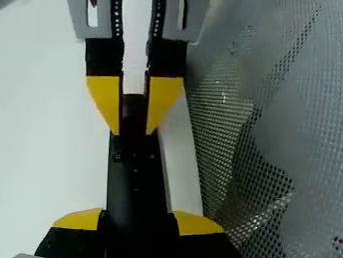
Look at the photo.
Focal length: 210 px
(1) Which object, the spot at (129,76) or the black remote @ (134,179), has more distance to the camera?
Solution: the spot at (129,76)
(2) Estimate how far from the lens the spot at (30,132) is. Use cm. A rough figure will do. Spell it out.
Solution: fifteen centimetres
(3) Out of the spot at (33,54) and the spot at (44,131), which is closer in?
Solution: the spot at (44,131)
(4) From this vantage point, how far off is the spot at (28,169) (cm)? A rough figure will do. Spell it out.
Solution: thirteen centimetres
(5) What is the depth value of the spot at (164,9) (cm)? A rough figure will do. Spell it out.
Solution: eleven centimetres
